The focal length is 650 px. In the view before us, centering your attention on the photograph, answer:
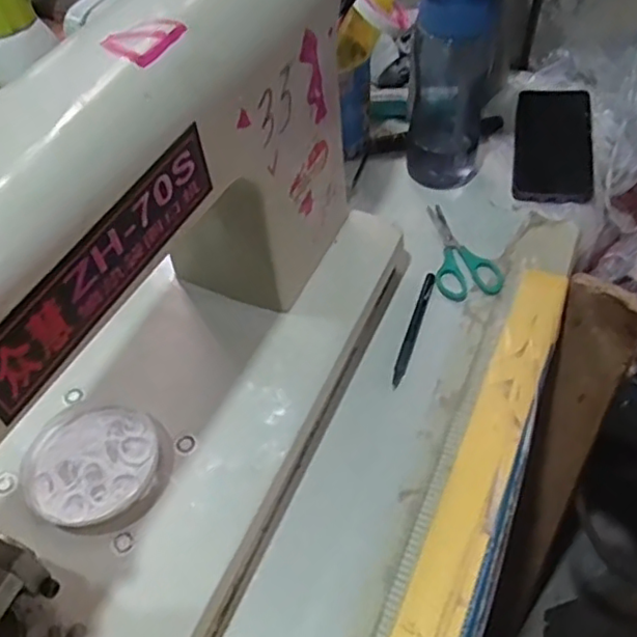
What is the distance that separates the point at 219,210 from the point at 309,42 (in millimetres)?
125

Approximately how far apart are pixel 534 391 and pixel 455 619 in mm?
190

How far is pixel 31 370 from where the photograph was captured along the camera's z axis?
27.7 centimetres

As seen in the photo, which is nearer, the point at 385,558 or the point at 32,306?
the point at 32,306

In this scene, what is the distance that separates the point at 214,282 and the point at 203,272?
0.041 ft

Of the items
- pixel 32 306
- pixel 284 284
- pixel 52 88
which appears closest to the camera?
pixel 32 306

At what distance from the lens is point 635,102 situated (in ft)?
2.179

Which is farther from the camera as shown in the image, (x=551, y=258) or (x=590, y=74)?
(x=590, y=74)

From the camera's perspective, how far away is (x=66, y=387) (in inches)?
19.37

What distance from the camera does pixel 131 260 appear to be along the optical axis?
1.039ft

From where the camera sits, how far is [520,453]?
49.3cm

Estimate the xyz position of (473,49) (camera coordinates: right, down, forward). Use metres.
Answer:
(0.140, -0.242, 0.581)

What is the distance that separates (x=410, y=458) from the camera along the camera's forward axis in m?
0.495

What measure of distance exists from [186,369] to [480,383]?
0.780ft

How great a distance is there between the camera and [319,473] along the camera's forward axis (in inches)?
19.14

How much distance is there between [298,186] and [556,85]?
1.455 feet

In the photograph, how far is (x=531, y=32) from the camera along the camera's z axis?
0.769m

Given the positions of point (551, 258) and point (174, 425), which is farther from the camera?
point (551, 258)

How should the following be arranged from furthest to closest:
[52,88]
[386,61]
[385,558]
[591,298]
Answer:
[386,61] > [591,298] > [385,558] > [52,88]

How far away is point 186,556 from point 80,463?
0.343 ft

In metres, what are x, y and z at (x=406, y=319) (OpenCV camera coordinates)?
(0.077, 0.000, 0.567)

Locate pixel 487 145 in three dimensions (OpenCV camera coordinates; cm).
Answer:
(18.9, -19.4, 72.3)

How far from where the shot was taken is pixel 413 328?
56.1cm
